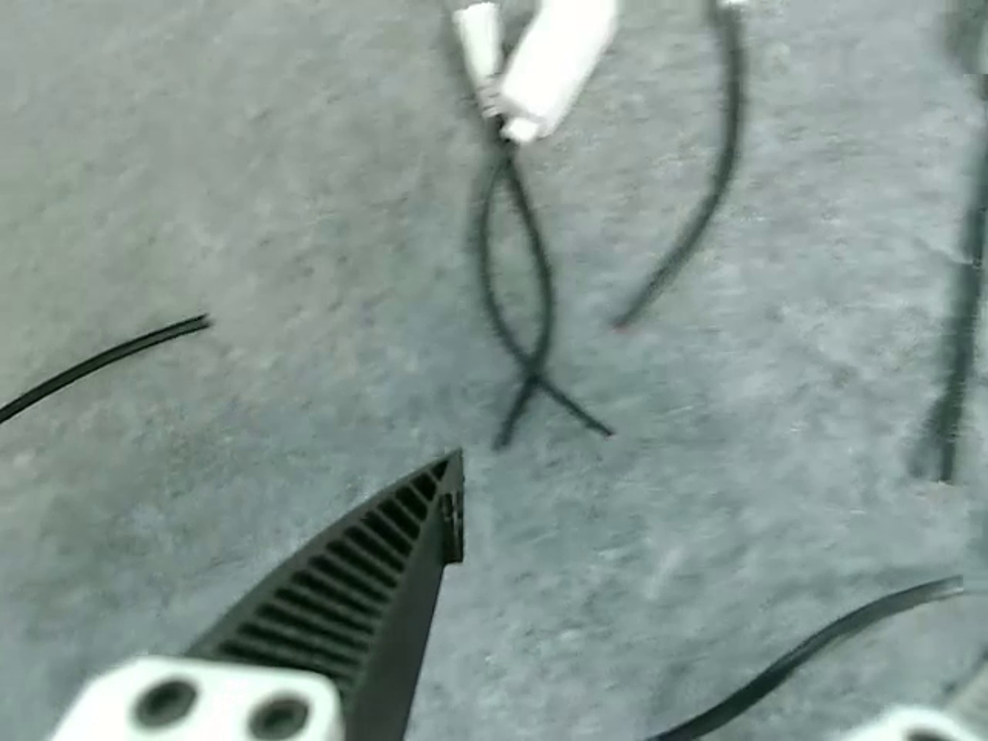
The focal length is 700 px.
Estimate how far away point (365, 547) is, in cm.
10.4
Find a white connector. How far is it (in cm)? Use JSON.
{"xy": [571, 31], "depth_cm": 23.2}
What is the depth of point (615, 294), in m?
0.242
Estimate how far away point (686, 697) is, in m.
0.215
